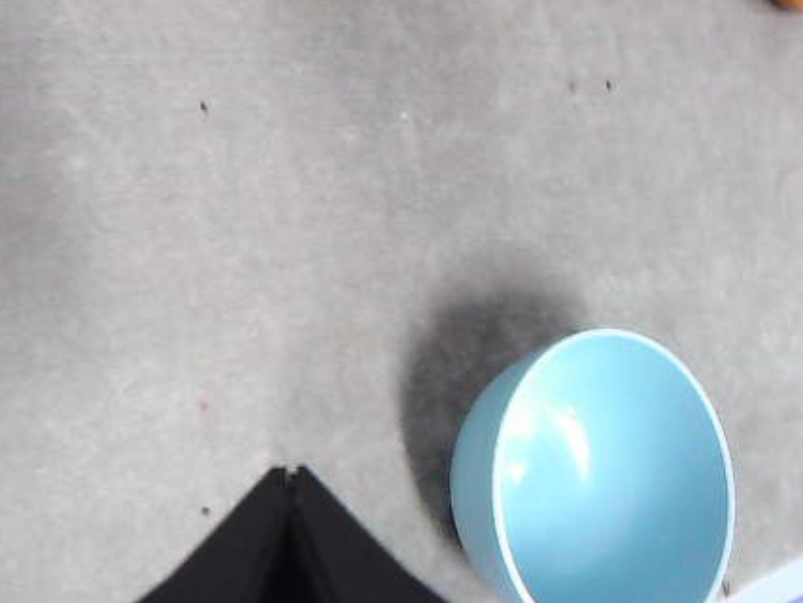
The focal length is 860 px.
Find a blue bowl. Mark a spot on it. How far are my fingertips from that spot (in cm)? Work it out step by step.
Where the fingertips would meet: pixel (295, 528), depth ~ 12.3 cm
Blue bowl: pixel (590, 467), depth ~ 37.6 cm
Ahead = object depth - fingertip depth = 37.6 - 12.3 = 25.3 cm
Right of the fingertips ~ 13.1 cm
Down from the fingertips ~ 3.4 cm
Distance = sqrt(ahead**2 + right**2 + down**2) = sqrt(25.3**2 + 13.1**2 + 3.4**2) = 28.7 cm
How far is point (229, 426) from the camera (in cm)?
30.9
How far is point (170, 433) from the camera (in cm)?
29.9
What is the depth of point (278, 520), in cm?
11.0
